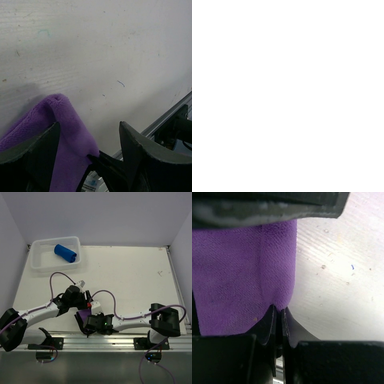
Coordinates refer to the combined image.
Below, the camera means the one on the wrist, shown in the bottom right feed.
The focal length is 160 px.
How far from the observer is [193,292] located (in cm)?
14.4

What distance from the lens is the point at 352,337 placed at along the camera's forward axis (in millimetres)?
181

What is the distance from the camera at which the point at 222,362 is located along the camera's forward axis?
0.03 m

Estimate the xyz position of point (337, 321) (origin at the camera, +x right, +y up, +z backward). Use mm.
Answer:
(54, -37, -176)

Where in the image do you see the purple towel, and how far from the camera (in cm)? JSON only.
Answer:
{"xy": [236, 268], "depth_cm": 14.7}

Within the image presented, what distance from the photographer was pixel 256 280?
0.484ft

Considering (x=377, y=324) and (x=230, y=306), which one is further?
(x=377, y=324)

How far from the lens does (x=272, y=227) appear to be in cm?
12.9

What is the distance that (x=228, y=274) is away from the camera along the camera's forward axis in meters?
0.15

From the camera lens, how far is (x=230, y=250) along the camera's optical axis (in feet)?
0.48

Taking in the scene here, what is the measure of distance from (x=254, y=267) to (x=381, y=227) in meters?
0.14

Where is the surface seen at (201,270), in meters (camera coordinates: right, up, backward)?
(-0.080, 0.016, -0.142)

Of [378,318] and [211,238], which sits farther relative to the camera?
[378,318]

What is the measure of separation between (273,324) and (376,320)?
137 mm

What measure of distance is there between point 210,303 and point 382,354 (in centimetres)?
14.8

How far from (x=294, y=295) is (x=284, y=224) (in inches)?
2.87

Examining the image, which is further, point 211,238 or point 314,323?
point 314,323

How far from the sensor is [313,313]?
0.565 ft
